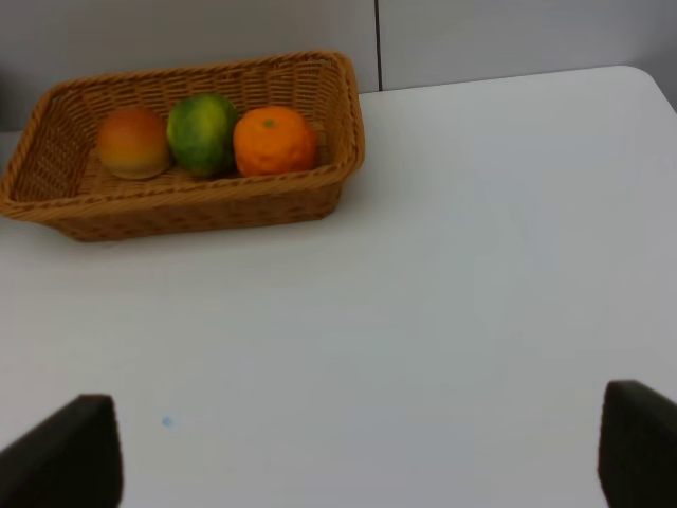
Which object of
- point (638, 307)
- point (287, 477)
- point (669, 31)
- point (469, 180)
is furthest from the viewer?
point (669, 31)

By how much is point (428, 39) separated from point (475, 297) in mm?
293

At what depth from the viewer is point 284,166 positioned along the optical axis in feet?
1.731

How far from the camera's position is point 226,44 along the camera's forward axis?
0.630 m

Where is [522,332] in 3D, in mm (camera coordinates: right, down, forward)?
(130, 51, 449)

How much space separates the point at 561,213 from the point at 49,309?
418mm

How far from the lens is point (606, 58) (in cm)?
65.8

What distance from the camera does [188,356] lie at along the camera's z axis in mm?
463

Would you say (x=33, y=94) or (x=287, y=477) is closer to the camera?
(x=287, y=477)

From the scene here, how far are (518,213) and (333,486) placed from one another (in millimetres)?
273

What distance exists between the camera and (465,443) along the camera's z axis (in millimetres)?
397

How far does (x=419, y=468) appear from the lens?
1.275ft

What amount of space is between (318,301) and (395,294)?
0.191 ft

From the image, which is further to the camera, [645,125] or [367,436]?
[645,125]

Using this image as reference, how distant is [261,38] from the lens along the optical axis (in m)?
0.627

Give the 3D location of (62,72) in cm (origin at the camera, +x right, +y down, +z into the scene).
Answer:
(-27.5, -18.8, 64.8)

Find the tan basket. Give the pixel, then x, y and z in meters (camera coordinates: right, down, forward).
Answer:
[189, 206], at (-0.115, -0.042, 0.503)

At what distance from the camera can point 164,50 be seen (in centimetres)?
63.3
